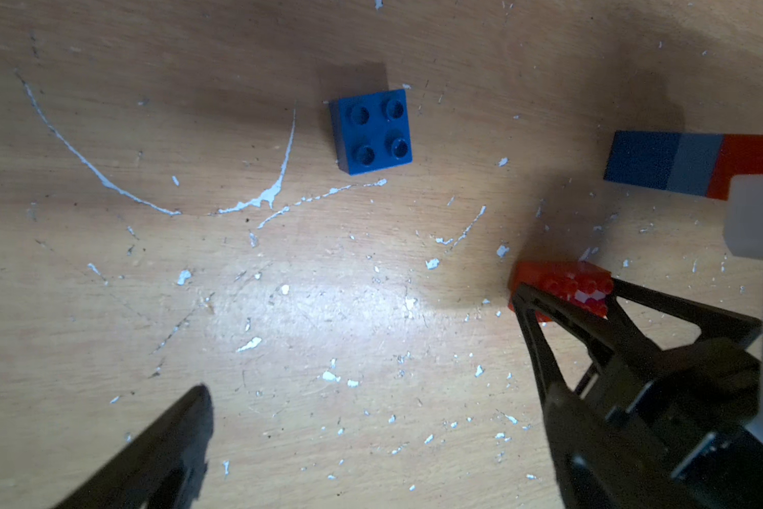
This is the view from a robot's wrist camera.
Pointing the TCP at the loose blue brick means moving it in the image up.
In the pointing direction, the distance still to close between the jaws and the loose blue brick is 8.9 centimeters.
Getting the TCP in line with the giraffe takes 18.0 centimeters to the right and 2.6 centimeters up.
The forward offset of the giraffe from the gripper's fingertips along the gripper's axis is 10.5 centimeters.
